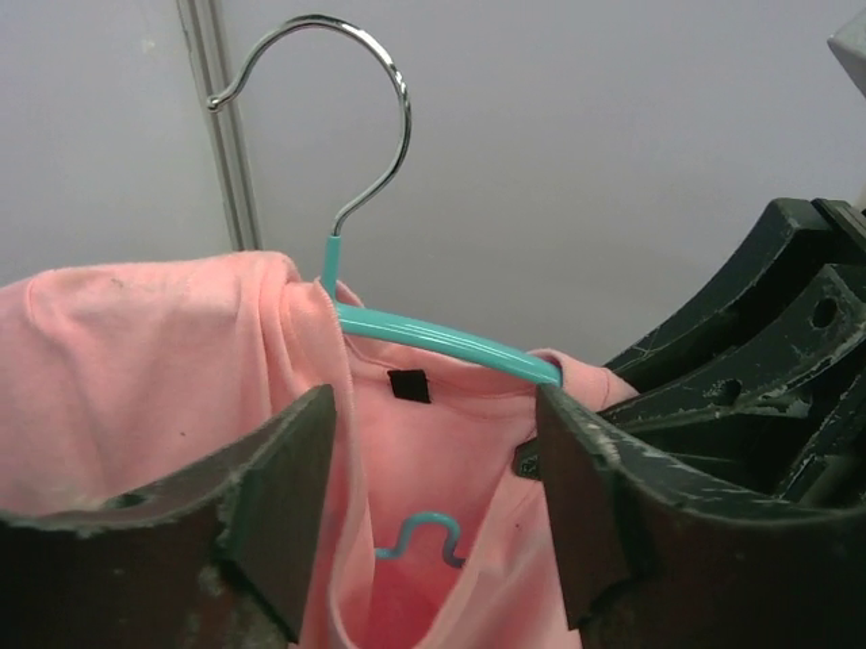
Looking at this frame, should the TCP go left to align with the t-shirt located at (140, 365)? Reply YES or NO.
YES
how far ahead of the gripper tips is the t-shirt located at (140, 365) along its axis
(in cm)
2.1
